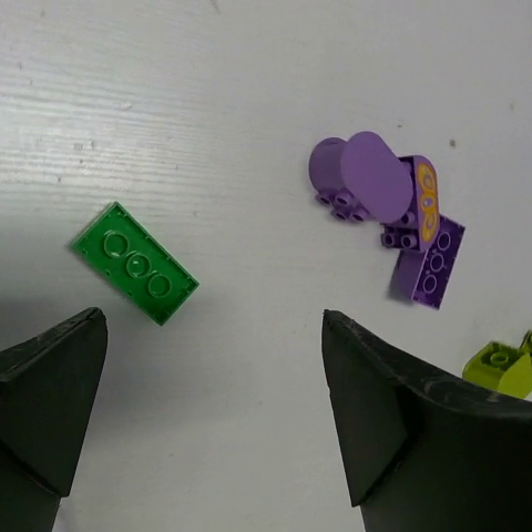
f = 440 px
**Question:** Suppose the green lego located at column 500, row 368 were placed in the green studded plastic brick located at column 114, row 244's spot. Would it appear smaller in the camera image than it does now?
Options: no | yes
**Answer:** no

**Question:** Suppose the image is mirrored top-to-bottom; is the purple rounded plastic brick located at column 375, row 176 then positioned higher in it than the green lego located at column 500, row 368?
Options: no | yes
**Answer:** no

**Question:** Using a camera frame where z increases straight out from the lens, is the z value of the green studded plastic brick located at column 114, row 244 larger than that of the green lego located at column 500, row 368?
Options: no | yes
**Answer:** no

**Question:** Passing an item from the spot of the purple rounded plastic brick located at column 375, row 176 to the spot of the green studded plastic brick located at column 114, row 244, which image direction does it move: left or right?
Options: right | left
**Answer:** left

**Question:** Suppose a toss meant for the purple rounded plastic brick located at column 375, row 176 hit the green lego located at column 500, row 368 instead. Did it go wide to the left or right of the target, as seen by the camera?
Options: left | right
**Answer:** right

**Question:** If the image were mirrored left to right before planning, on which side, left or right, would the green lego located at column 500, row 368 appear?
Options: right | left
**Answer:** left

